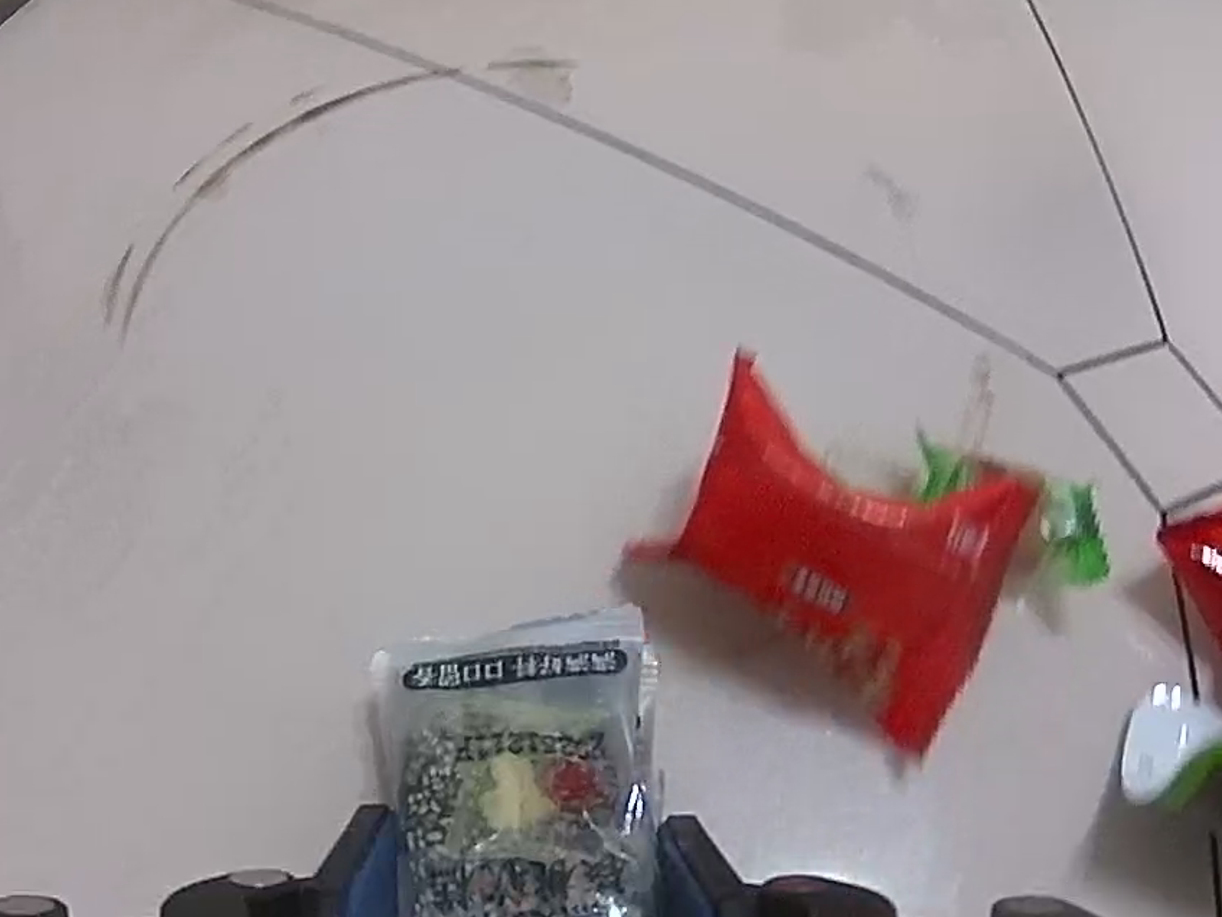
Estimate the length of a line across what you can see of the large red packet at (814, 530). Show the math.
Real size ≈ 5.6 cm
Opposite edges: (704, 468), (987, 627)
Apparent size = sqrt((987 - 704)^2 + (627 - 468)^2) = 325 px
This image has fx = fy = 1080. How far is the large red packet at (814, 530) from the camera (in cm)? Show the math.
Distance = focal length * real size / apparent size = 1080 * 5.6 / 325 = 18.6 cm
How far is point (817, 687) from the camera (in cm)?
19.3
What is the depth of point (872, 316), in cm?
24.8
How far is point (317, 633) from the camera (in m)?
0.20
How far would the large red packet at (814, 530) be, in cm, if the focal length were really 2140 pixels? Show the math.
Distance = focal length * real size / apparent size = 2140 * 5.6 / 325 = 36.9 cm
